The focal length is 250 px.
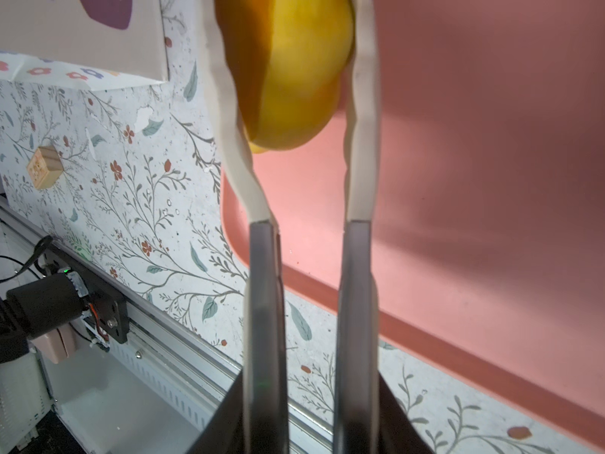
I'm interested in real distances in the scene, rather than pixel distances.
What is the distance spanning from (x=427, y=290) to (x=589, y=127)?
8.8 centimetres

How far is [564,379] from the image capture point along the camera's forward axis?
0.112 m

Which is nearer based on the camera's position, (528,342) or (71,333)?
(528,342)

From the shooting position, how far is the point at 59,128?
0.294 meters

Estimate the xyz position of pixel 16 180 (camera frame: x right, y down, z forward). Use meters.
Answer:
(-0.437, -0.068, 0.401)

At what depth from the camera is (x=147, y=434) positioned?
1.298 ft

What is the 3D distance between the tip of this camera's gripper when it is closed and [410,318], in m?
0.074

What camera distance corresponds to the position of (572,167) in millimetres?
93

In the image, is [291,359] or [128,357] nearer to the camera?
[291,359]

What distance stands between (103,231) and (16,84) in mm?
204

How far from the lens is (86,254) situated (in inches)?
13.58

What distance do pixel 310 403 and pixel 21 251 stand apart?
59.9 cm

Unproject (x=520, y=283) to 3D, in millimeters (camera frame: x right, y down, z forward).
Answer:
(98, 24, 111)

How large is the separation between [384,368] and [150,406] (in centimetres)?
36.0

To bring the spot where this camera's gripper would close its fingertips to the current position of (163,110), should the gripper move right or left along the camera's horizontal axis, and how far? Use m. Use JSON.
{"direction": "left", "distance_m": 0.111}

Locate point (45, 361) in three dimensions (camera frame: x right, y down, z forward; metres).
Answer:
(-0.581, 0.286, 0.600)

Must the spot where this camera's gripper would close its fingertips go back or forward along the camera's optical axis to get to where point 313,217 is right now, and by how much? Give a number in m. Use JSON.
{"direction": "forward", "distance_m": 0.059}

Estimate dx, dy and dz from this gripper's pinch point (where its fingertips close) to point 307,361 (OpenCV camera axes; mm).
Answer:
(2, 46, 98)

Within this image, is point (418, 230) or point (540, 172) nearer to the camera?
point (540, 172)

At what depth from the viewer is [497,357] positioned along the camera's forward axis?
0.123 metres

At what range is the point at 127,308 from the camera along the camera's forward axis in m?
0.323

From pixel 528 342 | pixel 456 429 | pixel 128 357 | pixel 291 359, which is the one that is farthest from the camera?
pixel 128 357

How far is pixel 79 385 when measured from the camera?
20.27 inches

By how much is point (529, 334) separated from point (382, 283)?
68mm

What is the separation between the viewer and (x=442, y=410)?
14.9cm

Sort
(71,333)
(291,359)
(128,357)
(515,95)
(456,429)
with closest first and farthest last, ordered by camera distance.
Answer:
(515,95)
(456,429)
(291,359)
(128,357)
(71,333)

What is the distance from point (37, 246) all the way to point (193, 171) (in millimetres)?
358
